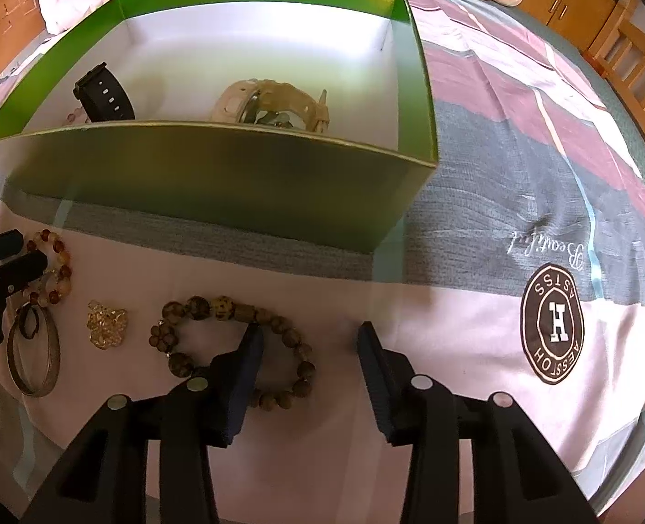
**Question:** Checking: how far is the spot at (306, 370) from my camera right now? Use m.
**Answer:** roughly 0.114 m

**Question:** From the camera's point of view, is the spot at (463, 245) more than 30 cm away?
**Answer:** no

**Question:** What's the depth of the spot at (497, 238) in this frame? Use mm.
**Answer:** roughly 149 mm

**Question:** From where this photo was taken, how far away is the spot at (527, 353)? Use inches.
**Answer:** roughly 5.1 in

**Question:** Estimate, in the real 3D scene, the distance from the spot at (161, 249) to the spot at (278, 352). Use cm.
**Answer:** roughly 7.8 cm

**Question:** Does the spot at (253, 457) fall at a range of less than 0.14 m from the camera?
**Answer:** yes

